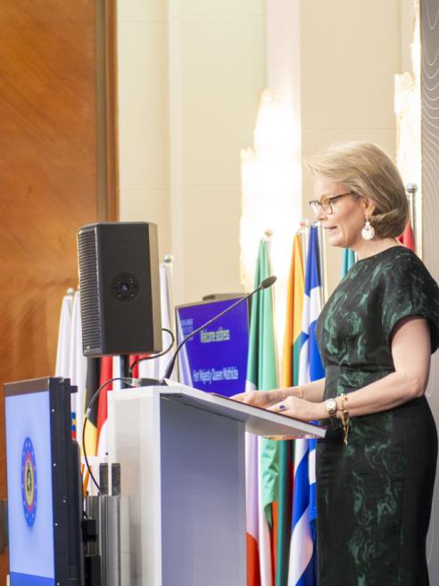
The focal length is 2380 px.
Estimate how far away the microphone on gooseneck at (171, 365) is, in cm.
569.2
